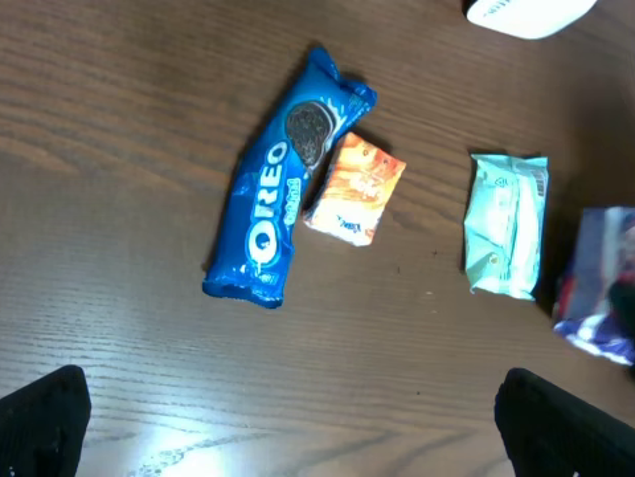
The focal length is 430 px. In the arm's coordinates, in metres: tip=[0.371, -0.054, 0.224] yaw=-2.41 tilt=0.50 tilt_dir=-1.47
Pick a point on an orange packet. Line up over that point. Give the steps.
Orange packet: pixel (364, 171)
Where the gripper would land: (191, 267)
Offset right in the picture ≈ 0.120 m
Offset up in the picture ≈ 0.072 m
Picture right, in the arm's axes = (cos(yaw), sin(yaw)) = (cos(-2.41), sin(-2.41)) = (-0.744, -0.668)
Picture up, in the arm's axes = (-sin(yaw), cos(yaw)) = (0.668, -0.744)
Move = offset right * picture right + offset up * picture up = 0.120 * (-0.744, -0.668) + 0.072 * (0.668, -0.744) = (-0.041, -0.134) m
New position = tip + move = (0.371, -0.054) + (-0.041, -0.134) = (0.330, -0.188) m
Length of the move = sqrt((-0.041)^2 + (-0.134)^2) = 0.140 m
Lined up already (within 0.02 m)? 0.140 >= 0.02, so no
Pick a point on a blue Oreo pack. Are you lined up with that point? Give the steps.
Blue Oreo pack: pixel (327, 104)
Where the gripper would land: (191, 267)
Offset right in the picture ≈ 0.090 m
Offset up in the picture ≈ 0.118 m
Picture right, in the arm's axes = (cos(yaw), sin(yaw)) = (cos(-2.41), sin(-2.41)) = (-0.744, -0.668)
Picture up, in the arm's axes = (-sin(yaw), cos(yaw)) = (0.668, -0.744)
Move = offset right * picture right + offset up * picture up = 0.090 * (-0.744, -0.668) + 0.118 * (0.668, -0.744) = (0.012, -0.148) m
New position = tip + move = (0.371, -0.054) + (0.012, -0.148) = (0.383, -0.202) m
Length of the move = sqrt(0.012^2 + (-0.148)^2) = 0.148 m
Lined up (within 0.02 m)? 0.148 >= 0.02, so no
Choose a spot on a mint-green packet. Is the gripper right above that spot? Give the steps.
Mint-green packet: pixel (503, 223)
Where the gripper would land: (191, 267)
Offset right in the picture ≈ 0.254 m
Offset up in the picture ≈ 0.036 m
Picture right, in the arm's axes = (cos(yaw), sin(yaw)) = (cos(-2.41), sin(-2.41)) = (-0.744, -0.668)
Picture up, in the arm's axes = (-sin(yaw), cos(yaw)) = (0.668, -0.744)
Move = offset right * picture right + offset up * picture up = 0.254 * (-0.744, -0.668) + 0.036 * (0.668, -0.744) = (-0.165, -0.196) m
New position = tip + move = (0.371, -0.054) + (-0.165, -0.196) = (0.206, -0.250) m
Length of the move = sqrt((-0.165)^2 + (-0.196)^2) = 0.256 m
Lined up (within 0.02 m)? 0.256 >= 0.02, so no
